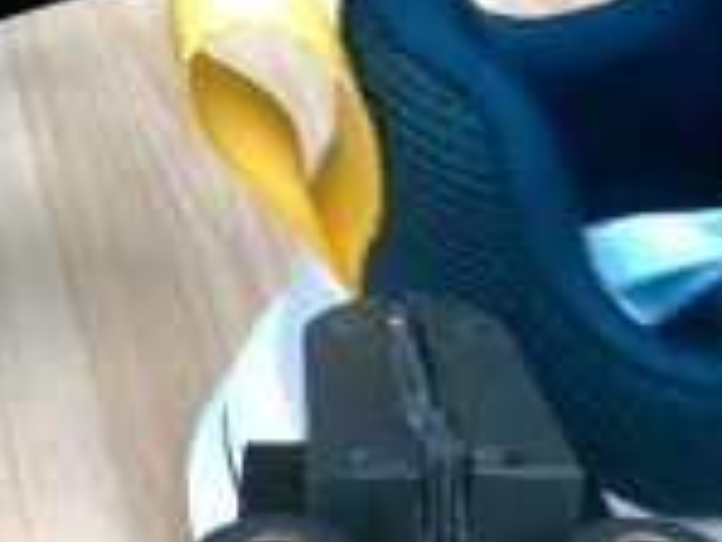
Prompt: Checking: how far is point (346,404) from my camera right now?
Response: about 8.6 centimetres

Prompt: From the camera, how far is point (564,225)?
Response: about 11.5 centimetres

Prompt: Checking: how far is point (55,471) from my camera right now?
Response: about 19.9 centimetres

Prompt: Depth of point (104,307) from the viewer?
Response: about 22.5 centimetres

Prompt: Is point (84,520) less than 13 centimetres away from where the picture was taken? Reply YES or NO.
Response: NO

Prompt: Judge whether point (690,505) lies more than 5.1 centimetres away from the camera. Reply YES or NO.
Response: YES

